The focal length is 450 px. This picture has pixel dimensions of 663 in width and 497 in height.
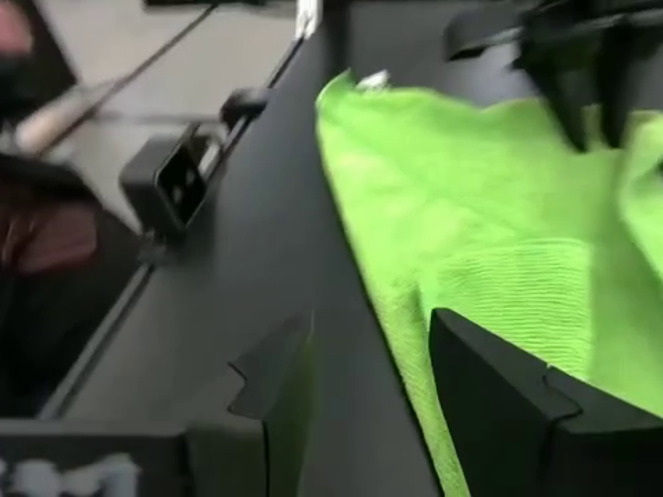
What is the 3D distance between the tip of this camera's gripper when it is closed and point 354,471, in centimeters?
10.1

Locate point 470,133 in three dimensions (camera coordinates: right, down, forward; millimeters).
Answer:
(101, -84, 327)

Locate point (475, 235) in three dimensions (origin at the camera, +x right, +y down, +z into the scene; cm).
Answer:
(8.2, -0.7, 25.4)

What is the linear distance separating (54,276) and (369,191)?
521 mm

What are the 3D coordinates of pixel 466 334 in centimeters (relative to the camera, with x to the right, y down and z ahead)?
(2.7, 1.7, 8.9)

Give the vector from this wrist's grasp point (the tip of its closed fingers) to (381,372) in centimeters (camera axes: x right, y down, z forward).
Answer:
(1.4, 3.9, 10.2)

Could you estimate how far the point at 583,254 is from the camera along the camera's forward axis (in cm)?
21.0

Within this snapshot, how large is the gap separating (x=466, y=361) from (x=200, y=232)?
0.772ft

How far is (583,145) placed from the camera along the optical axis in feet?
1.00

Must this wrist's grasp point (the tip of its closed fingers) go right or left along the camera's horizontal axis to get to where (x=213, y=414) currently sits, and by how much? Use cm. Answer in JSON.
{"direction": "left", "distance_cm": 2.5}

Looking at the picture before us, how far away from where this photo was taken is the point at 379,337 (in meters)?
0.23

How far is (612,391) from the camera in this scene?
18.5cm

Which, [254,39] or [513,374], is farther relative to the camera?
[254,39]

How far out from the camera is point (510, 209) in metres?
0.27

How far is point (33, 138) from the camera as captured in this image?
7.075ft

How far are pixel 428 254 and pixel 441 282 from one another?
0.03 m

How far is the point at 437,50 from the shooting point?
0.43 metres

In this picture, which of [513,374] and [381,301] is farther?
[381,301]

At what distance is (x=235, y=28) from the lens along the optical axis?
287.7cm

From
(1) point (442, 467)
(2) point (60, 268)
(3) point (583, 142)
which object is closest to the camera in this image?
(1) point (442, 467)

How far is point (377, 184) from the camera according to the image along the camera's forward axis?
29.2 centimetres

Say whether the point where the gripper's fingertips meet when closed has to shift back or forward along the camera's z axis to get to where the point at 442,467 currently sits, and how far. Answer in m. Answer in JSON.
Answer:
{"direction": "forward", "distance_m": 0.067}

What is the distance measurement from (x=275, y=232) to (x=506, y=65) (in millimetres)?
270

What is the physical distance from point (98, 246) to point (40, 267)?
80 mm

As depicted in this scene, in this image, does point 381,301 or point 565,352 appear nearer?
point 565,352

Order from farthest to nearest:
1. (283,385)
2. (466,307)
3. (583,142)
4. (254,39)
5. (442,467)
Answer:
(254,39) → (583,142) → (466,307) → (442,467) → (283,385)

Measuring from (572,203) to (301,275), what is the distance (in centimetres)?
16.7
